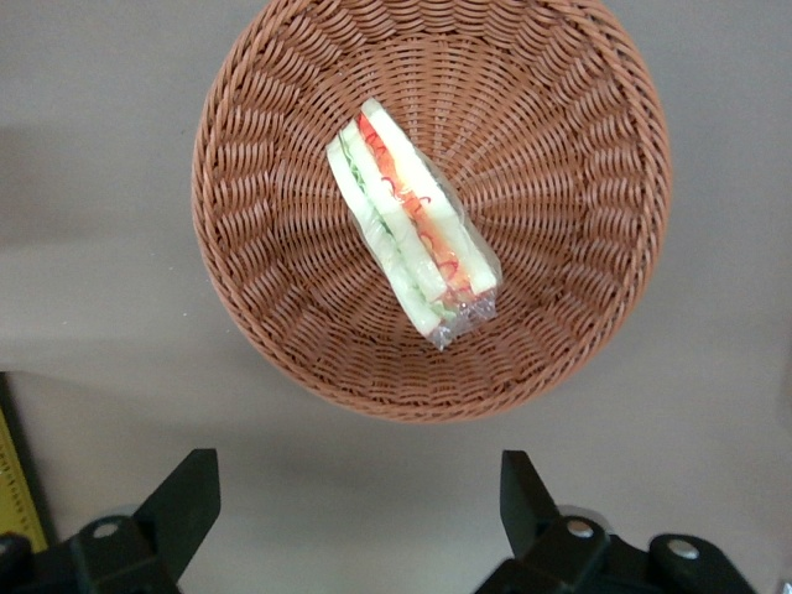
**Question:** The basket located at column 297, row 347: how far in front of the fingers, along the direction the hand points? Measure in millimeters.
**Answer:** 179 millimeters

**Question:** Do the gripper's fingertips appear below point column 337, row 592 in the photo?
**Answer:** No

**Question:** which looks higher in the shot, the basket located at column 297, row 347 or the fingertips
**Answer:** The basket located at column 297, row 347

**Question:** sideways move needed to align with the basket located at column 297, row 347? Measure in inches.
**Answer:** Left: 2.3 inches

